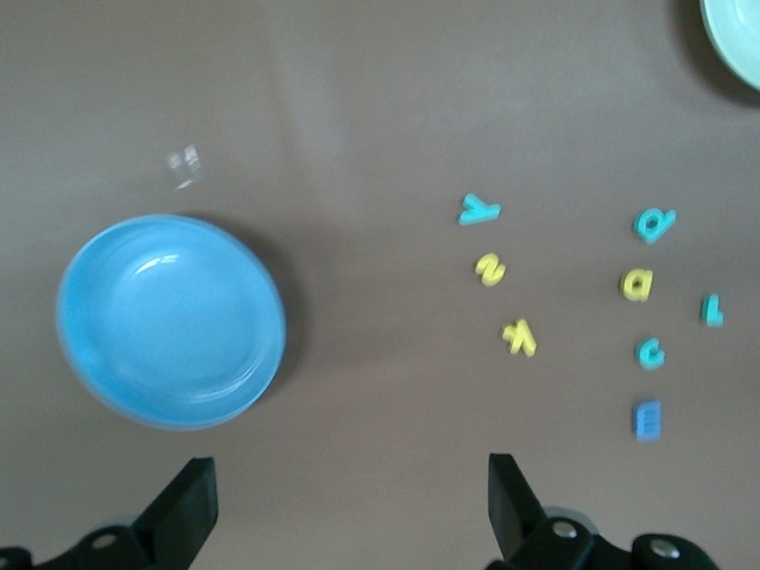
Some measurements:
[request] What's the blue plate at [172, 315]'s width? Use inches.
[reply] 7.8
